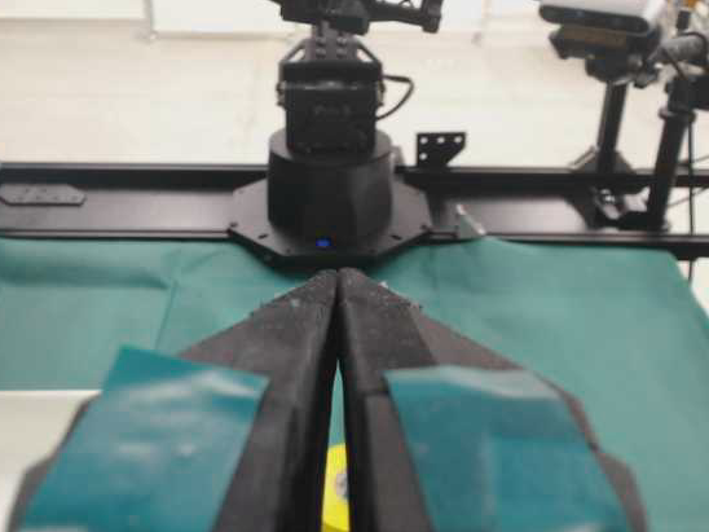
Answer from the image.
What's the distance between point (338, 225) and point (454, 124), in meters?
Just about 2.528 meters.
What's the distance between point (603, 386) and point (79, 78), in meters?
Just about 3.522 meters.
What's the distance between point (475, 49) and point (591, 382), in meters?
Just about 3.798 meters.
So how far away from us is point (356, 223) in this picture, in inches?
Its depth is about 31.2 inches.
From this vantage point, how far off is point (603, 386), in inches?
Approximately 25.1 inches.
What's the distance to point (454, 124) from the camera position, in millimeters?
Depth: 3231 millimeters.
